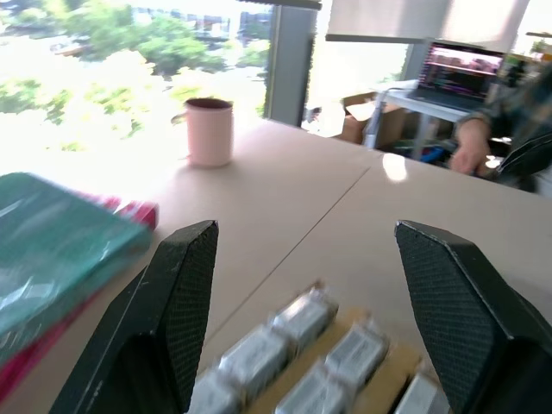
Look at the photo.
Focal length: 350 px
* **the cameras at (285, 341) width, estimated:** 1.2 inches
